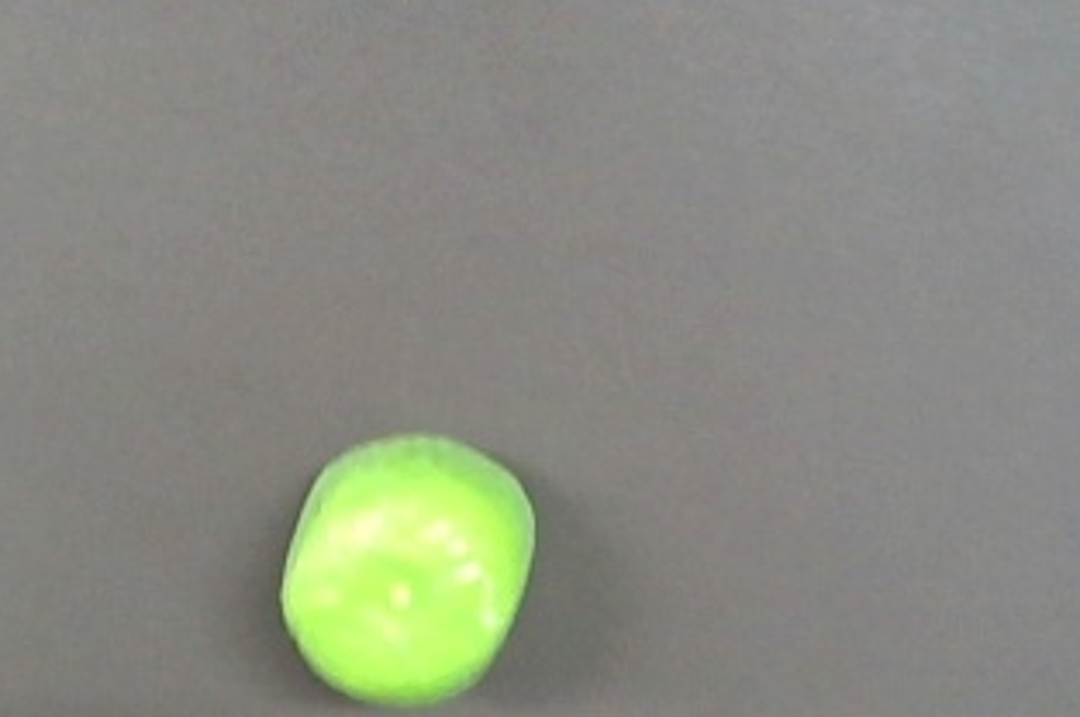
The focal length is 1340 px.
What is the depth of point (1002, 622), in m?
0.42
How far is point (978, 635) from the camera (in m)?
0.42
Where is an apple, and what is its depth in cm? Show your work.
Location: (405, 570)
Edge pixels: (363, 702), (450, 440)
Size in the image = √((450 − 363)² + (702 − 440)²) = 276 px
Real size ≈ 7.9 cm
Depth = focal length × real size / size in the image = 1340 × 7.9 / 276 = 38.4 cm
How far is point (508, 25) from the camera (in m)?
0.39
